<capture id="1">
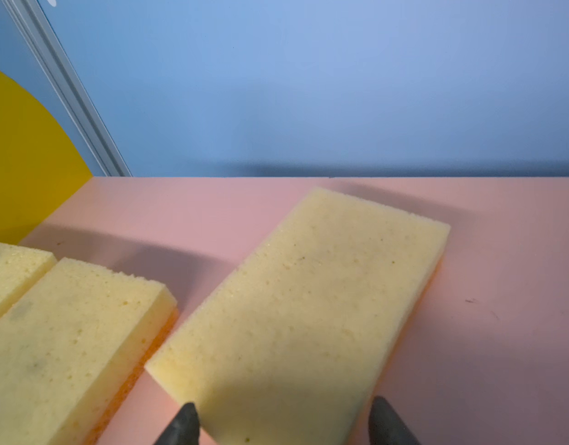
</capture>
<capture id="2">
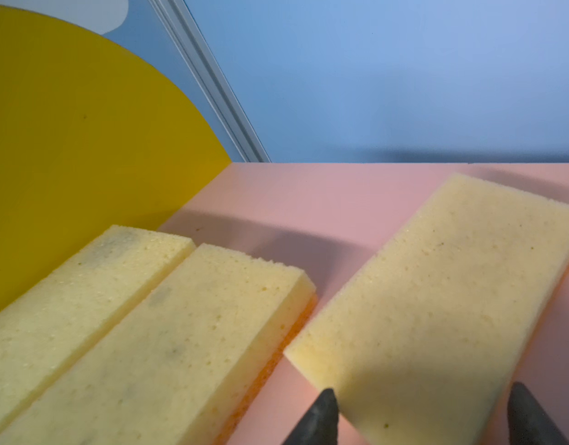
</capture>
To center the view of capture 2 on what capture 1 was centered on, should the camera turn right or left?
right
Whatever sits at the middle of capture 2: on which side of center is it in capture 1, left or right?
left
